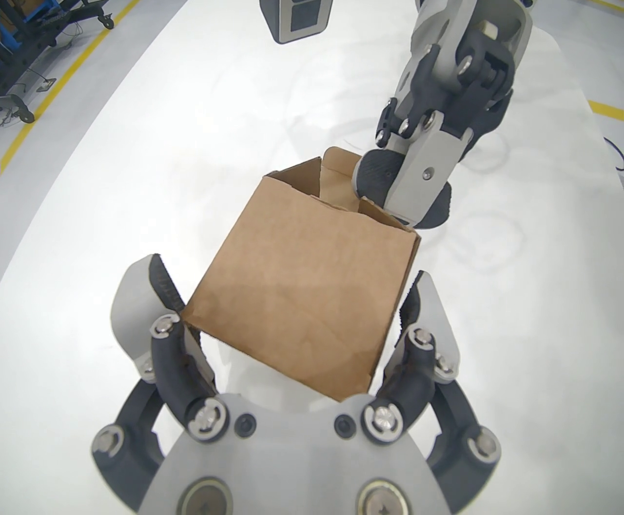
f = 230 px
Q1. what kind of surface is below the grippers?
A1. it's a smooth white tabletop.

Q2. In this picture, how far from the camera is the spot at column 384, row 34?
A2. 29.5cm

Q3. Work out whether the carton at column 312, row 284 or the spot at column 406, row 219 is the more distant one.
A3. the spot at column 406, row 219

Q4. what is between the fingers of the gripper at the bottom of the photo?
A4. a brown cardboard box

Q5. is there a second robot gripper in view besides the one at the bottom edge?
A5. yes, another gripper reaches in from the top right.

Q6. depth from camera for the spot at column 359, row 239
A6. 10.6cm

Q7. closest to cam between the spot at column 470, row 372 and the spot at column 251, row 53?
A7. the spot at column 470, row 372

